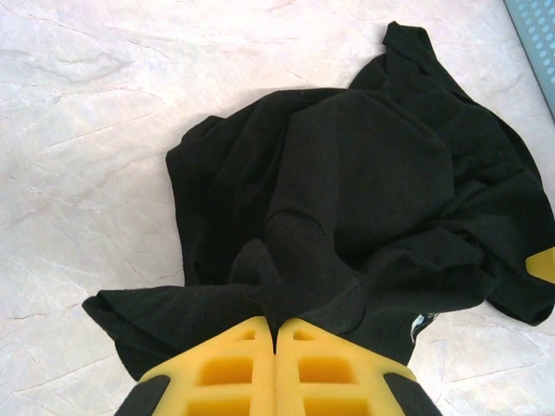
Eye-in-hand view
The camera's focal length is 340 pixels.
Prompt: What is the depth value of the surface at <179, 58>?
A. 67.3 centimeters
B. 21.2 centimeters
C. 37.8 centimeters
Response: C

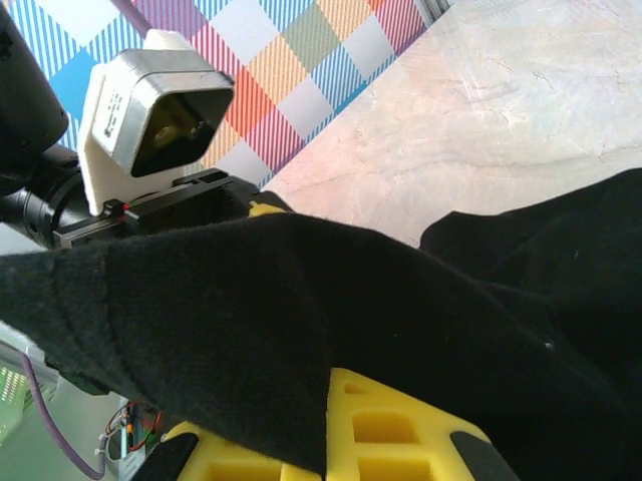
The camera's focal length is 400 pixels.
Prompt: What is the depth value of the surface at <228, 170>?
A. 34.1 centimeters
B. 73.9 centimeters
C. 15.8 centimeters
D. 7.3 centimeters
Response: B

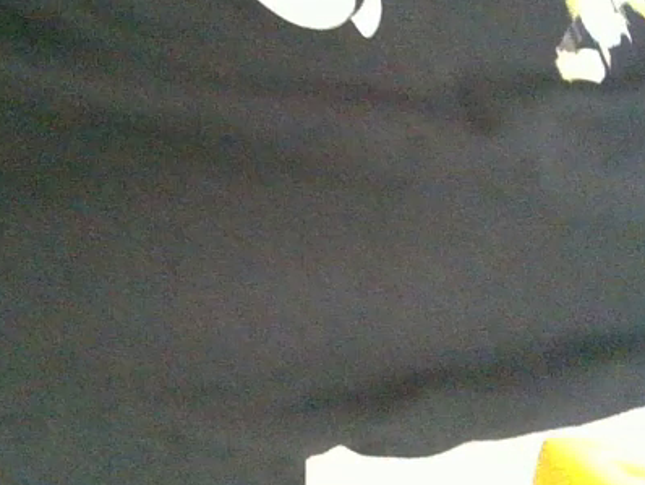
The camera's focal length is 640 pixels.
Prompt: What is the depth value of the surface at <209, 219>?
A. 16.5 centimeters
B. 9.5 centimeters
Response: A

